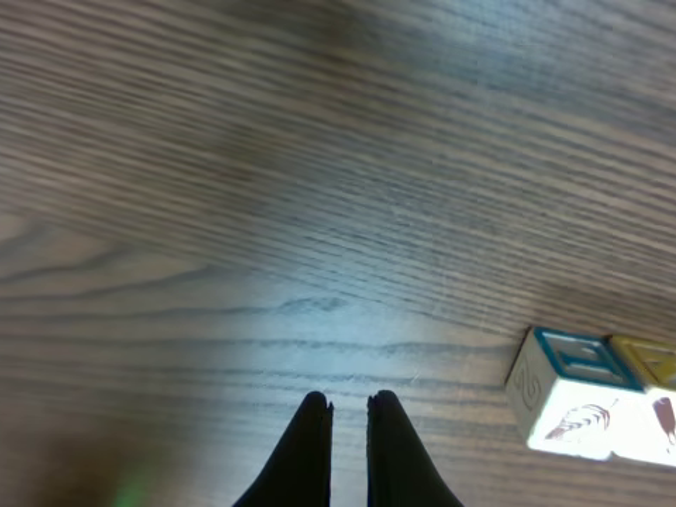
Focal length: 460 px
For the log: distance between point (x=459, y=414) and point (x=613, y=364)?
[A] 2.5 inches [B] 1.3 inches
A
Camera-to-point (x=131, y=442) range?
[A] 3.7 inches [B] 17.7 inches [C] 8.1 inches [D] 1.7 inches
C
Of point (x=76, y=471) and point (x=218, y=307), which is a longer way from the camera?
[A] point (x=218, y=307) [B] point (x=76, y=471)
B
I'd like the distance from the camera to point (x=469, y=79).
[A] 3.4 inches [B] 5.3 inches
B
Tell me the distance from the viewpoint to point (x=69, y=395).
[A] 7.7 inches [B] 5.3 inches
A
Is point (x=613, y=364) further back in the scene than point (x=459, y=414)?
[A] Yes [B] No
B
